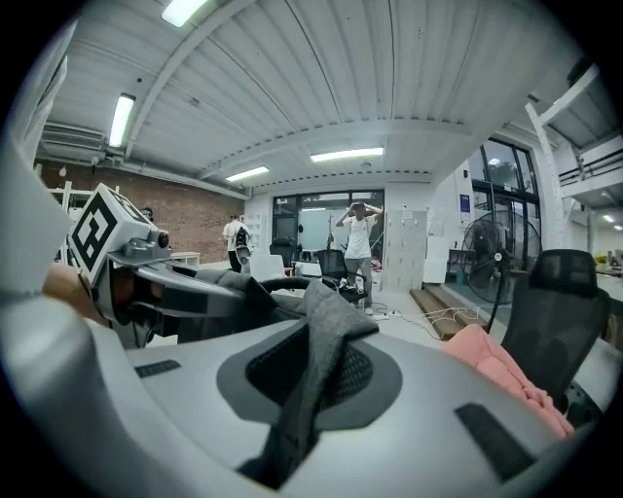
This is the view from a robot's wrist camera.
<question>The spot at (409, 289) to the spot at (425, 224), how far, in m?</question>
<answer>1.541 metres.</answer>
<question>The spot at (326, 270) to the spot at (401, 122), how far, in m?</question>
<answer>2.457 metres.</answer>
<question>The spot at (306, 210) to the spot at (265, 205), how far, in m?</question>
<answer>1.421 metres.</answer>
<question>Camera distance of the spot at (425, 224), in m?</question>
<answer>2.825 metres.</answer>
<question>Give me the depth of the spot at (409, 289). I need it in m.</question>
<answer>3.026 metres.</answer>
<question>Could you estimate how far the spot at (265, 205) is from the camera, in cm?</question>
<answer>471.5 centimetres.</answer>
